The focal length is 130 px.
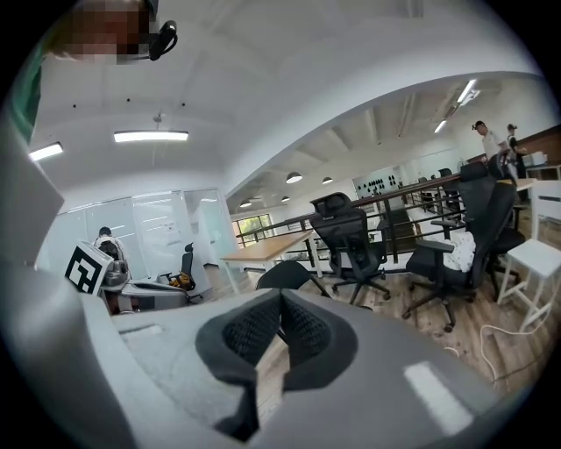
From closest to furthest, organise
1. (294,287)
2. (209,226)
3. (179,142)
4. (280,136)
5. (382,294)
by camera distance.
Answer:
1. (294,287)
2. (382,294)
3. (280,136)
4. (179,142)
5. (209,226)

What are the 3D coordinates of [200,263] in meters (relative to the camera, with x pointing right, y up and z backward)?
(-1.866, -0.910, -2.678)

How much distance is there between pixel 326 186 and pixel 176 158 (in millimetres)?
6210

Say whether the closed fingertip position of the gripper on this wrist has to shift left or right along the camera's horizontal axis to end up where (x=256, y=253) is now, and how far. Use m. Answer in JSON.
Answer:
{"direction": "left", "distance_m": 0.266}

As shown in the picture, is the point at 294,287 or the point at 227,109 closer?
the point at 294,287

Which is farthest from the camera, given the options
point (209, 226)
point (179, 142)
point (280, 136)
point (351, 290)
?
point (209, 226)

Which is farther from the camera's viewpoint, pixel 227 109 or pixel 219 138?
pixel 219 138

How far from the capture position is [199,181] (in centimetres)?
293.8

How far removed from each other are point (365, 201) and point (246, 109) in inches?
119.47

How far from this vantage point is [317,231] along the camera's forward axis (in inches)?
47.41

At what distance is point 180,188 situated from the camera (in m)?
2.570

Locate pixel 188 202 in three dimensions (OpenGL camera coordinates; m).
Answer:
(-2.413, 0.567, -2.957)

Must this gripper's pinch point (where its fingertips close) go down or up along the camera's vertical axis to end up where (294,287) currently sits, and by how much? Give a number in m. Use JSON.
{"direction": "down", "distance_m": 0.311}

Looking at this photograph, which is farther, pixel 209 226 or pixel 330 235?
pixel 209 226

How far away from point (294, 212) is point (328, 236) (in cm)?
669.8

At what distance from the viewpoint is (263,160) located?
2.372m

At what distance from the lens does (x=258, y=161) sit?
2.472m

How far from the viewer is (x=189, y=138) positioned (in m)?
2.431

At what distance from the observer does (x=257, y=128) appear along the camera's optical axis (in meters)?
2.304

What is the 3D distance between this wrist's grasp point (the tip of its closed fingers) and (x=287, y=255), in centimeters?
266.7

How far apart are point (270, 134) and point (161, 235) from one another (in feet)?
9.720

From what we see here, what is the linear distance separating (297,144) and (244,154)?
134.2 cm

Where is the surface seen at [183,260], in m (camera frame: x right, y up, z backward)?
(-1.977, -0.747, -2.248)

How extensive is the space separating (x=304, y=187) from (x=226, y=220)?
16.605ft

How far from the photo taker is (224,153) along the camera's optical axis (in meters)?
3.197

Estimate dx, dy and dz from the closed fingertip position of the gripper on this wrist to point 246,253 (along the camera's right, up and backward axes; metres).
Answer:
(-0.426, -0.310, -1.487)

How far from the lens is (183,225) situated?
255.6 cm
